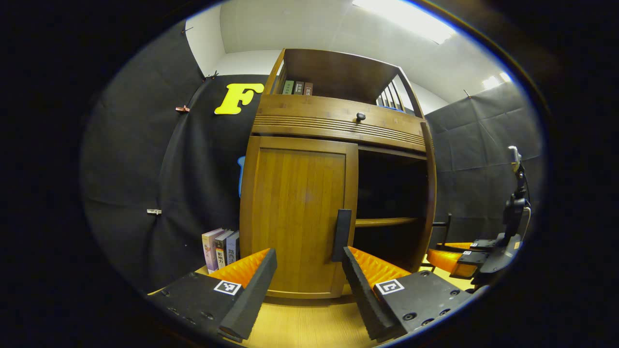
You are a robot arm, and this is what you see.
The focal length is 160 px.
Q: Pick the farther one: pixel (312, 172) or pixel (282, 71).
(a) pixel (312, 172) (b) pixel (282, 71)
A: b
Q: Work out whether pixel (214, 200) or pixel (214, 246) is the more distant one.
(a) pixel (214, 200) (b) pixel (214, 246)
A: a
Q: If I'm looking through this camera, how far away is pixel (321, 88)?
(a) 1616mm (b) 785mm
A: b
